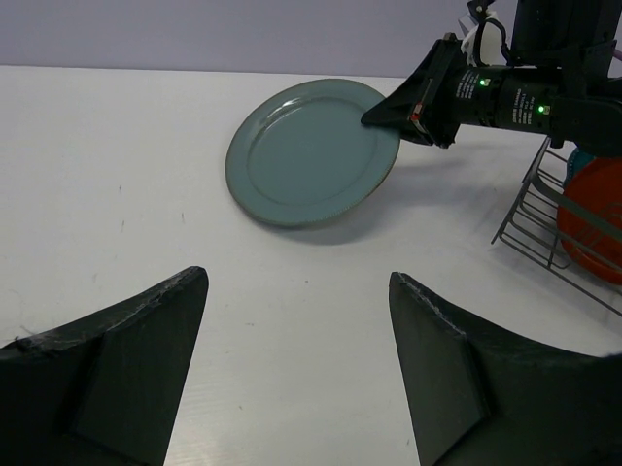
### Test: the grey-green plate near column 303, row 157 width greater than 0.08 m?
yes

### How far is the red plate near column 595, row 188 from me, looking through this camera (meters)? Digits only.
0.449

